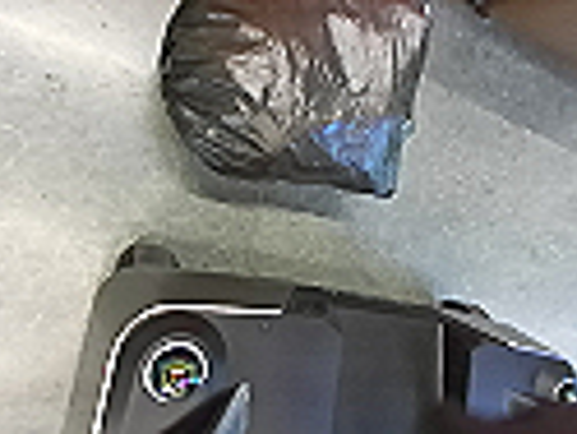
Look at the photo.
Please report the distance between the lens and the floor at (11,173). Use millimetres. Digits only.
587

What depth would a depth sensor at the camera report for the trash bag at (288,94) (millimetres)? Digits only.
498

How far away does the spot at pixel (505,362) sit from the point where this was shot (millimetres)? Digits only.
553

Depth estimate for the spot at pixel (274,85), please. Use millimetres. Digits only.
491

